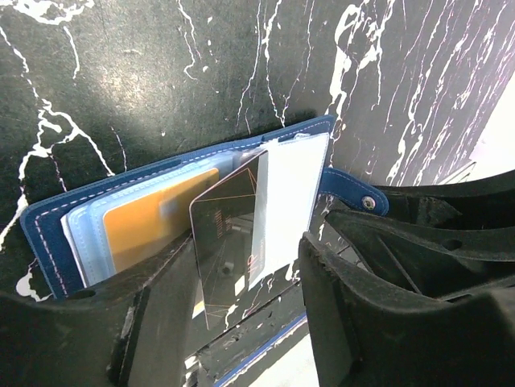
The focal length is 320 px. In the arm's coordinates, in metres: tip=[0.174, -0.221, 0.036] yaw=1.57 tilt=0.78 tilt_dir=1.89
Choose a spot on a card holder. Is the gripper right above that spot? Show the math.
Card holder: at (42, 226)
Spot straight below the gripper: (236, 227)
Error right in the picture ≈ -0.071 m
Error up in the picture ≈ 0.036 m
Picture right, in the arm's axes = (cos(yaw), sin(yaw)) = (cos(1.57), sin(1.57)) = (0.001, 1.000)
Picture up, in the arm's axes = (-sin(yaw), cos(yaw)) = (-1.000, 0.001)
Move = error right × picture right + error up × picture up = -0.071 × (0.001, 1.000) + 0.036 × (-1.000, 0.001) = (-0.036, -0.071) m
New position = tip + move = (0.174, -0.221) + (-0.036, -0.071) = (0.138, -0.292) m
Distance to move = √((-0.036)² + (-0.071)²) = 0.080 m
Lined up (within 0.02 m)? 0.080 ≥ 0.02, so no
